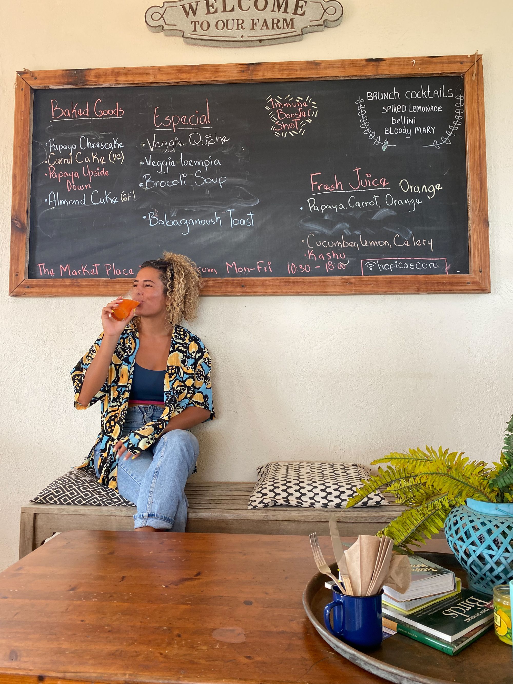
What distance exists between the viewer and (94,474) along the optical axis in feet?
7.07

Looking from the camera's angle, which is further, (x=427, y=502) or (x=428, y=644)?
(x=427, y=502)

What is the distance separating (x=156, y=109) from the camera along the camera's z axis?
241 cm

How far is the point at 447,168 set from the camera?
231 centimetres

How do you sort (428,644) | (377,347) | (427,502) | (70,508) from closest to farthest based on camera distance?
(428,644), (427,502), (70,508), (377,347)

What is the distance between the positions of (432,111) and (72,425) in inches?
88.2

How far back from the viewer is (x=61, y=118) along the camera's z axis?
8.03 feet

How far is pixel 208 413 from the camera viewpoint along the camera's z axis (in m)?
2.21

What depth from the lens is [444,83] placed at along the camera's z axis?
232cm

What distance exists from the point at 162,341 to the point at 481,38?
2.03 metres

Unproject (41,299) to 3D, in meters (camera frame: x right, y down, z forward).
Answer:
(-1.04, -0.21, 2.42)

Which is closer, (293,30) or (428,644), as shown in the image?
(428,644)

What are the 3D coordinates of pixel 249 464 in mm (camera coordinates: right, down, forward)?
(-32, 574, 2355)

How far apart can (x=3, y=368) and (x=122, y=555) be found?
63.0 inches

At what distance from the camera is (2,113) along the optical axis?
2465 millimetres

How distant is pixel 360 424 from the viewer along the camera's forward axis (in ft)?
7.64

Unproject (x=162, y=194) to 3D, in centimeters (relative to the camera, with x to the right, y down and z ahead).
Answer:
(-45, -70, 239)

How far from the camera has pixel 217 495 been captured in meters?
2.06

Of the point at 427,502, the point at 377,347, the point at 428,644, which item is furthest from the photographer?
the point at 377,347

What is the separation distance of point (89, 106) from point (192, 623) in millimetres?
2377

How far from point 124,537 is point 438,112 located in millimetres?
2213

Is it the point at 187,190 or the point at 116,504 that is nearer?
the point at 116,504

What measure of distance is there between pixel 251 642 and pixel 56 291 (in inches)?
78.0
